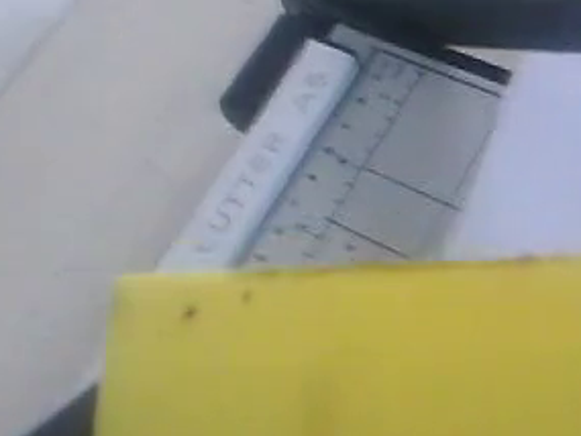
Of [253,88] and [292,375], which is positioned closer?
[292,375]

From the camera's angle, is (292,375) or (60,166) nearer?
(292,375)

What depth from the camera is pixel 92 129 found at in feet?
1.377

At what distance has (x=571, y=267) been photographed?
0.330ft

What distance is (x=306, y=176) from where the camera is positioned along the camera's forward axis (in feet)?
1.039

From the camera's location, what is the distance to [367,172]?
311mm

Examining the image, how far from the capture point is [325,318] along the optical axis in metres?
0.103

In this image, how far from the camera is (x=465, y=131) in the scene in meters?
0.307

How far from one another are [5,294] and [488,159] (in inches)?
7.69

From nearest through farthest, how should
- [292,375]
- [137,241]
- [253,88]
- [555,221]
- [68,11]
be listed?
[292,375], [555,221], [253,88], [137,241], [68,11]

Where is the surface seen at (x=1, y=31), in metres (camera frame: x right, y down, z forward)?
(-0.119, -0.078, 0.440)

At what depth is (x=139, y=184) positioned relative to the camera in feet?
1.302

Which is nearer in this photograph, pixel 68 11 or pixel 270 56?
pixel 270 56

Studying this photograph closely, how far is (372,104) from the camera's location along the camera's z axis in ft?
1.053

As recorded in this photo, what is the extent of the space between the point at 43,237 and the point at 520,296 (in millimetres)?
323

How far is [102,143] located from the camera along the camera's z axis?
414 mm

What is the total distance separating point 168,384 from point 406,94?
0.226 m

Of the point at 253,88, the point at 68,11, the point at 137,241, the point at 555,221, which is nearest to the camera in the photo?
the point at 555,221

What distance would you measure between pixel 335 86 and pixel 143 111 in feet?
0.390

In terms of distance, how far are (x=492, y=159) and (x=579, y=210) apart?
1.25 inches

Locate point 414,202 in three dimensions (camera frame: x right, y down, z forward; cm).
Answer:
(3.7, -0.5, 30.1)

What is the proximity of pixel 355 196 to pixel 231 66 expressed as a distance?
123 millimetres

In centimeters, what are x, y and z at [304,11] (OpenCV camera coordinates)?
(0.5, -7.2, 34.9)
